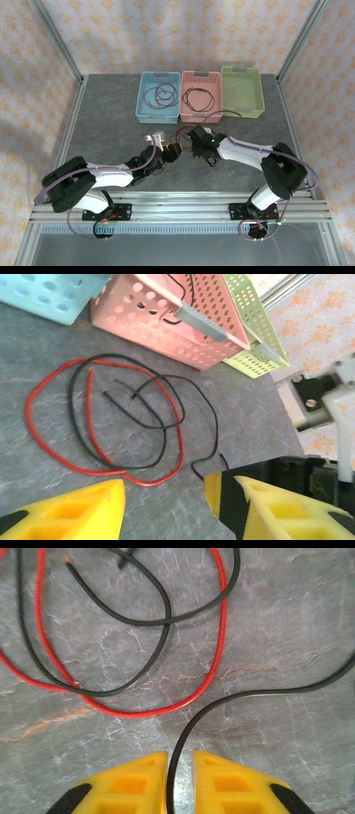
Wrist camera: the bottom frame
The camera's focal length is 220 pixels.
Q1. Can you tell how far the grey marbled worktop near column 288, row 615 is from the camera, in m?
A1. About 0.116 m

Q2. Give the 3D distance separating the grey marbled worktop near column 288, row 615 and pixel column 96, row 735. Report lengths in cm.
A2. About 13.2 cm

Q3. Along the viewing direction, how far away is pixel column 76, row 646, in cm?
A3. About 13.3 cm

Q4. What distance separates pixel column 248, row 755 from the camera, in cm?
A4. About 12.2 cm

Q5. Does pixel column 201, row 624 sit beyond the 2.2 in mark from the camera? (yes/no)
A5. Yes

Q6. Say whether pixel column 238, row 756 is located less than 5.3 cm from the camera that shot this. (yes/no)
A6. No

